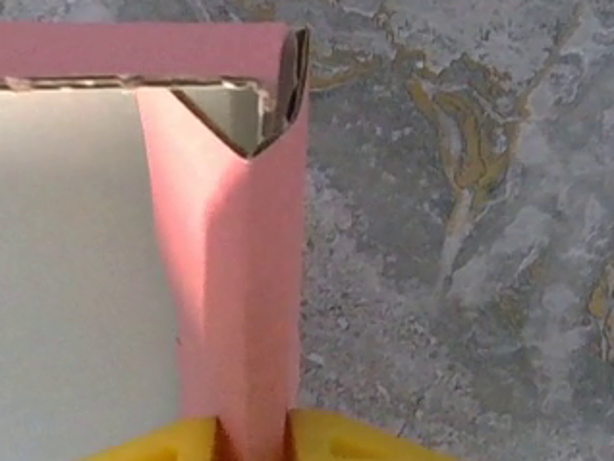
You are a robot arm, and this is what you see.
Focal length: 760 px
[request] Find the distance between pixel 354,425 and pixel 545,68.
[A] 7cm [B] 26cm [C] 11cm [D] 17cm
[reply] C
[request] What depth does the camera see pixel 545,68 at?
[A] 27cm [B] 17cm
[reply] B
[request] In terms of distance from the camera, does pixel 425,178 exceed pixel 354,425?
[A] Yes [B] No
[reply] A
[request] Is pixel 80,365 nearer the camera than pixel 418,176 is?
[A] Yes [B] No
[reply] A
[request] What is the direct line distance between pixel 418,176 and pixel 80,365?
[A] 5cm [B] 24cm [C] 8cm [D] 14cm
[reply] C
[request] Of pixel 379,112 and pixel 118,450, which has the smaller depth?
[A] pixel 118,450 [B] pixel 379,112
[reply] A
